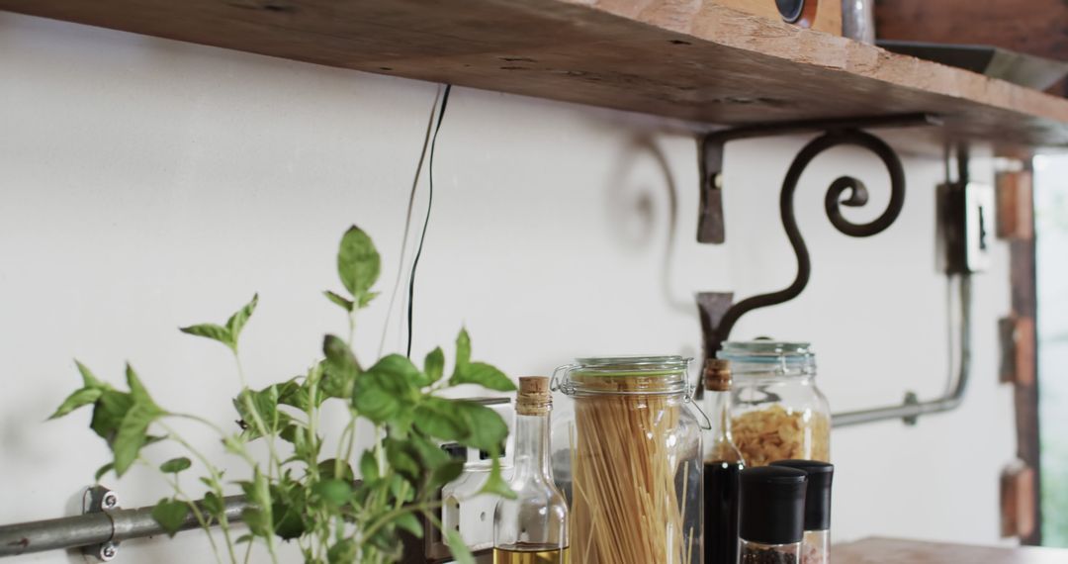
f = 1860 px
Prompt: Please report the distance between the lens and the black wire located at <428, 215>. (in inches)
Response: 58in

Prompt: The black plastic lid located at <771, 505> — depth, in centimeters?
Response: 140cm

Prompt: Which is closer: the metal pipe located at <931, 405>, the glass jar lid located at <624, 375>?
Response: The glass jar lid

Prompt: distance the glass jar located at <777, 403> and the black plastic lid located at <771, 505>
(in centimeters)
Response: 25cm

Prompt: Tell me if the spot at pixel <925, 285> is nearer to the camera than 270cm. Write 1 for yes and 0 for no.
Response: 1

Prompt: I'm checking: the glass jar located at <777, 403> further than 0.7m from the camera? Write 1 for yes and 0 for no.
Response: 1

